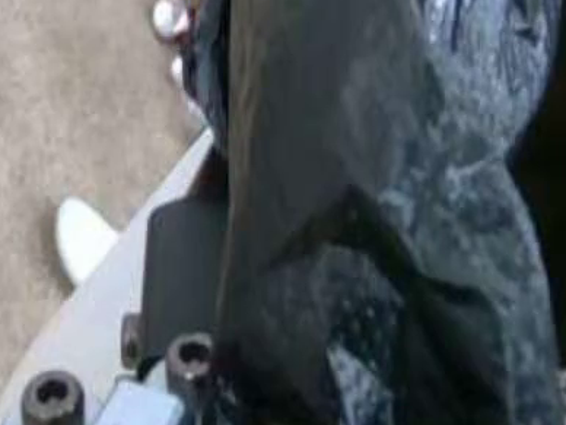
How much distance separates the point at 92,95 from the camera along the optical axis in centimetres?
83.7

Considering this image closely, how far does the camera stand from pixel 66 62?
817 mm

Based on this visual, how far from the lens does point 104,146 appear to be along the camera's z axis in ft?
2.67

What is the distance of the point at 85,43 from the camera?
2.842ft

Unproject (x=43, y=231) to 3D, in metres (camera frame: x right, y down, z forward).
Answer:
(-0.234, 0.013, 0.673)

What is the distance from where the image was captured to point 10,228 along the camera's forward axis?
2.094 ft

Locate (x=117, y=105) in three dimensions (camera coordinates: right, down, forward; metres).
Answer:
(-0.208, -0.101, 0.874)

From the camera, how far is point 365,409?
0.09 m

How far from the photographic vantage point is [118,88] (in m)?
0.89

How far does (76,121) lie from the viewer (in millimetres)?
790

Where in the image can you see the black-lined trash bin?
(435, 108)
